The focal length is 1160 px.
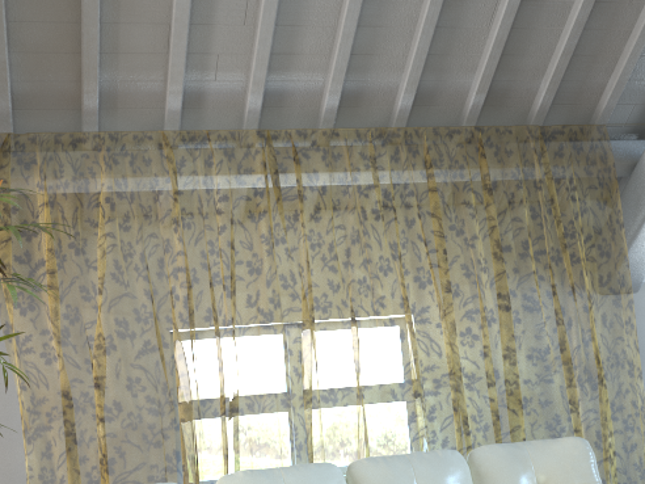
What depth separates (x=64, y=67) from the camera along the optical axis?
5970 mm

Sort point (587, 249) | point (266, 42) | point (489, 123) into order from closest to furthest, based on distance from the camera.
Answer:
point (266, 42)
point (489, 123)
point (587, 249)

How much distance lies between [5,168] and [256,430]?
8.31m

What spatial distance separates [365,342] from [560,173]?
2736 millimetres

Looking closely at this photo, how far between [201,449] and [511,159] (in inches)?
173

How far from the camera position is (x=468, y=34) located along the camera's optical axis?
622cm

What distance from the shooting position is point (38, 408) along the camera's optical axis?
39.4ft

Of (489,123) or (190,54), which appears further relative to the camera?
(489,123)

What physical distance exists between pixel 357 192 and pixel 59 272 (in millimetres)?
3350

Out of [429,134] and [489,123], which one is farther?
[429,134]

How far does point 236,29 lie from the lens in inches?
234

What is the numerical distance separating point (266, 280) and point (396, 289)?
1.34 m

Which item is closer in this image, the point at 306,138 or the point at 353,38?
the point at 353,38

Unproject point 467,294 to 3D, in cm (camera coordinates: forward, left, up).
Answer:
(1207, -151, -55)

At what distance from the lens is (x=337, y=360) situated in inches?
460

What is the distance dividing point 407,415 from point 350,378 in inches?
35.2

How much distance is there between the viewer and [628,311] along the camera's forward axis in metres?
11.9

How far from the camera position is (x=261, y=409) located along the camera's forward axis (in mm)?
11721

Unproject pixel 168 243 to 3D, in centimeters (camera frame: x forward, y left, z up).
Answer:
(1230, 159, -1)

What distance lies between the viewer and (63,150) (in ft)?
40.8

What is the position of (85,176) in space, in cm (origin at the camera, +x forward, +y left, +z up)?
(1208, 240, 68)

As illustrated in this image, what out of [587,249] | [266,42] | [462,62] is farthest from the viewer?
[587,249]

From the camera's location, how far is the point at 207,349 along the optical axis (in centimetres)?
1209
